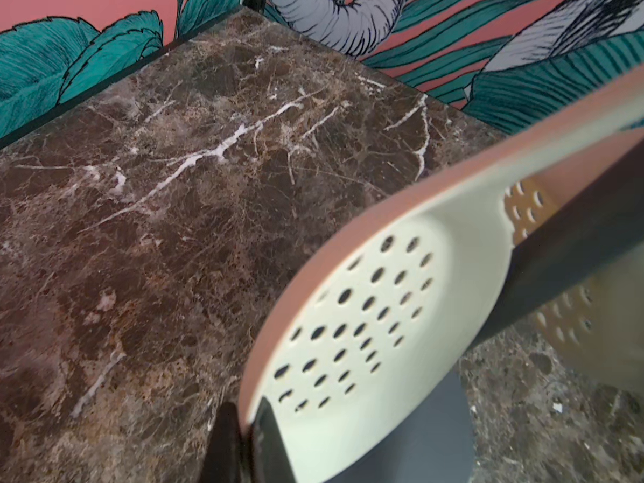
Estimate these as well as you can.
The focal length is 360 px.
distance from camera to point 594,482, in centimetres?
About 28.8 cm.
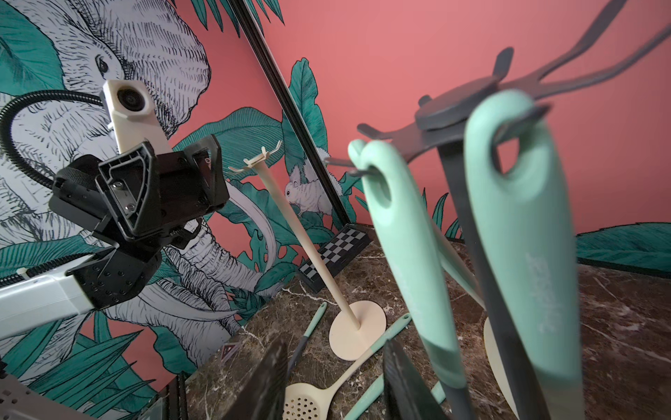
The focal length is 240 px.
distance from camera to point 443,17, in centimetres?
About 40.8 cm.
